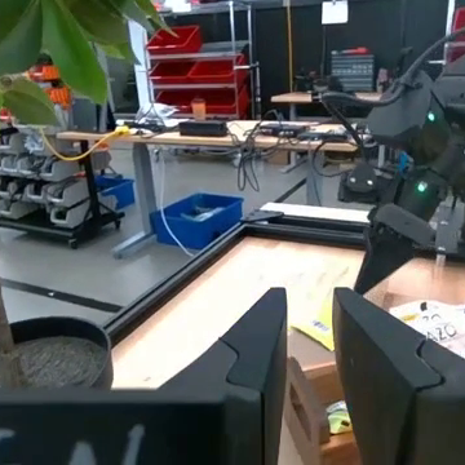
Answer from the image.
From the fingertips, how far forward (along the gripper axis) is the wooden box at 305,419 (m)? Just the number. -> 0.120
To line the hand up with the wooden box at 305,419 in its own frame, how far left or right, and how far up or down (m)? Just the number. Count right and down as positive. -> 0.010, 0.151
